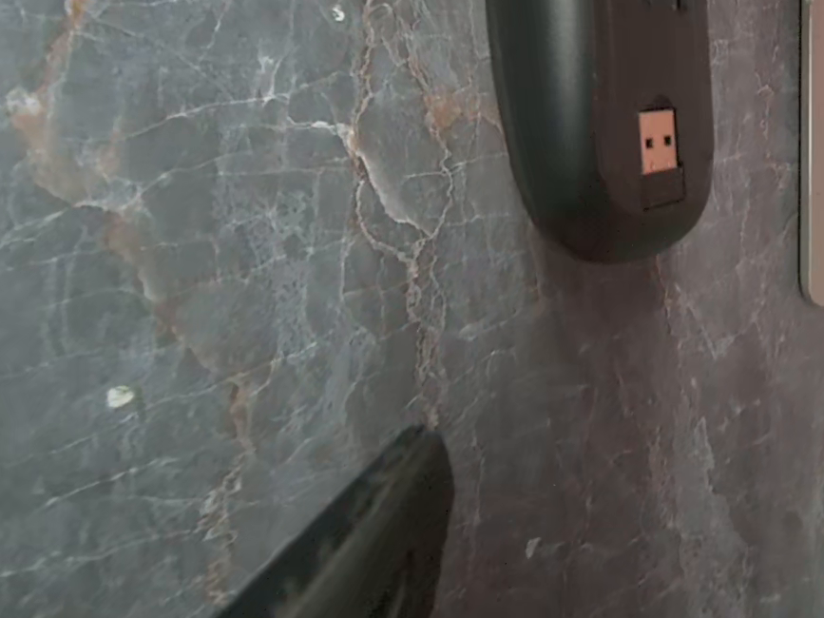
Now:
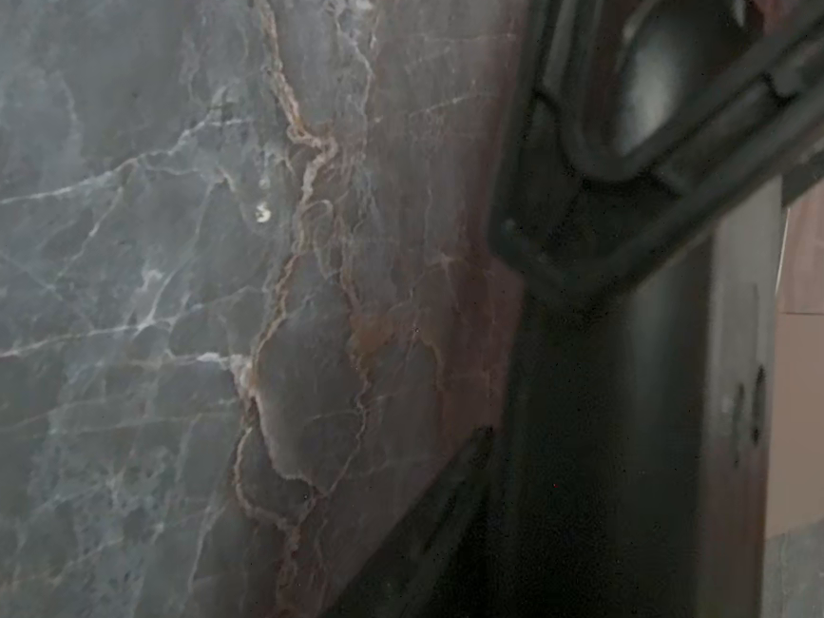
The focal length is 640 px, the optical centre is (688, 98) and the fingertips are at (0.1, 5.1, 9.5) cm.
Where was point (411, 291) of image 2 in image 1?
[469, 78]
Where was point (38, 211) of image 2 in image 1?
[176, 11]
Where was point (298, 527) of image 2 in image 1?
[415, 260]
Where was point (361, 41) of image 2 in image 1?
out of view
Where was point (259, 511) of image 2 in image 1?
[382, 245]
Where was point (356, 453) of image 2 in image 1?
[450, 207]
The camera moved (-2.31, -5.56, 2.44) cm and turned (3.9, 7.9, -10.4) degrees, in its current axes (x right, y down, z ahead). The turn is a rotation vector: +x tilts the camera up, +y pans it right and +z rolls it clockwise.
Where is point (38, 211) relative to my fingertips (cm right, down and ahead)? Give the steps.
Match in image 1: (176, 11)
Lens distortion: small
With the camera's turn undone = (176, 11) rotated by (-3.9, -7.9, 10.4) degrees = (45, -64)
Disparity in y = -64 - 211 = -275 px
Pixels from centre = -64 - 98 = -162 px
Depth = (focal length * move down - pixels from centre * move ahead) / disparity = (640 * (-5.56) - (-162) * 2.44) / (-275) = (-3558.4 - (-395.28)) / (-275) = -3163.12 / (-275) = 11.5 cm
Right of the camera = (x - centre x) * depth / focal length = (38 - 688) * 11.5 / 640 = -11.7 cm
Down from the camera = (y - centre y) * depth / focal length = (211 - 98) * 11.5 / 640 = 2.0 cm
From the fingertips = (right, down, depth) - fingertips = (-11.7, 2.0, 11.5) - (0.1, 5.1, 9.5) = (-11.8, -3.1, 2.0) cm
Between the fingers? no
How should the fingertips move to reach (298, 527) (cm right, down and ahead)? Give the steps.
Match in image 1: (415, 260)
Lens distortion: small
With the camera's turn undone = (415, 260) rotated by (-3.9, -7.9, 10.4) degrees = (265, 256)
Disparity in y = 256 - 527 = -271 px
Pixels from centre = 256 - 98 = 158 px
Depth = (focal length * move down - pixels from centre * move ahead) / disparity = (640 * (-5.56) - 158 * 2.44) / (-271) = (-3558.4 - 385.52) / (-271) = -3943.92 / (-271) = 14.6 cm
Right of the camera: about -8.9 cm
Down from the camera: about 9.2 cm
From the fingertips = (right, down, depth) - fingertips = (-8.9, 9.2, 14.6) - (0.1, 5.1, 9.5) = (-9.0, 4.1, 5.1) cm
Between the fingers? no
